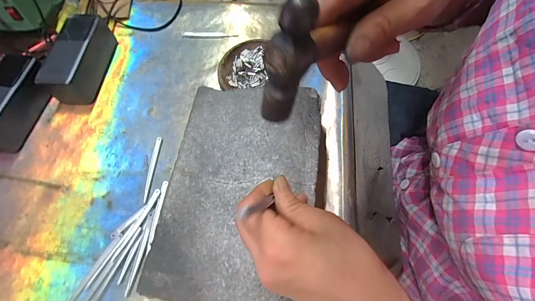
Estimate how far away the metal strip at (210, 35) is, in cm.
45.0
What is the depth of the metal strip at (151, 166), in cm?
35.4
